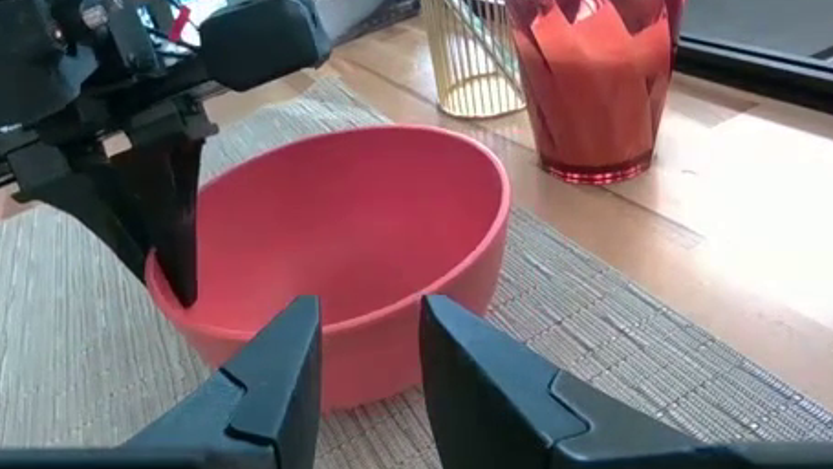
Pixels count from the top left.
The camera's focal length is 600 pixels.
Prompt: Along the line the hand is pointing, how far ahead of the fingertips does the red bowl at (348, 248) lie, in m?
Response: 0.190

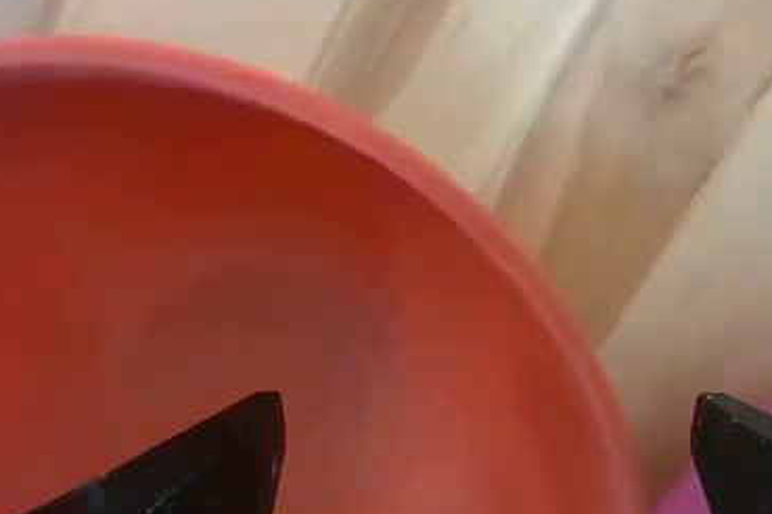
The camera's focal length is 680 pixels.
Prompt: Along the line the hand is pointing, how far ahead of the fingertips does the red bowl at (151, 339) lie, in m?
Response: 0.042

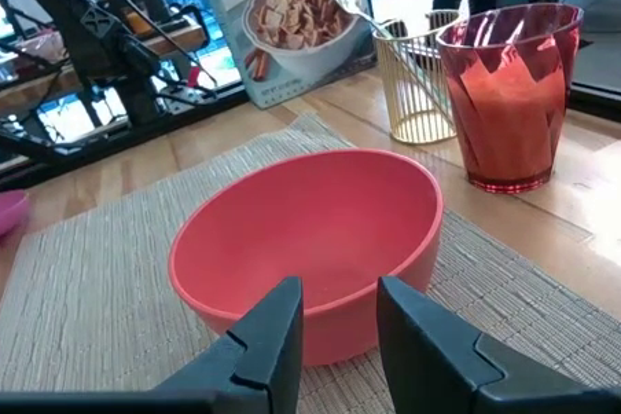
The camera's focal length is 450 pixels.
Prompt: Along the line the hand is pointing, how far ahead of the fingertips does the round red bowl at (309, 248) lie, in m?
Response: 0.180

